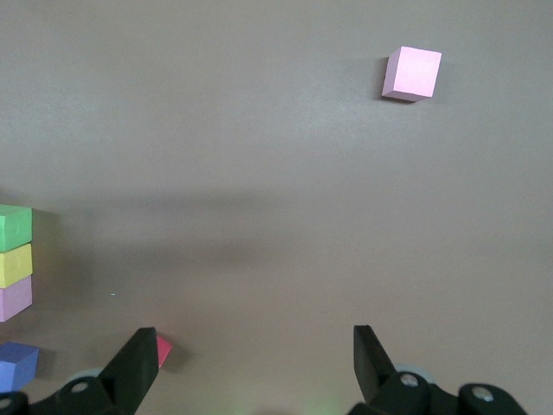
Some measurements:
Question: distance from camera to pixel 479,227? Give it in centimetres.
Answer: 57.7

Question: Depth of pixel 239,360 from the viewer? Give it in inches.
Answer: 24.9

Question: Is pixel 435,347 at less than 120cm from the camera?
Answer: Yes.

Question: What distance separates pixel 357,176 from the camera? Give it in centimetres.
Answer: 56.5

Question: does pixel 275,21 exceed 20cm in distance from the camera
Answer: Yes.

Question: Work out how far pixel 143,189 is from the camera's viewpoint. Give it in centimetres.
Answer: 57.6

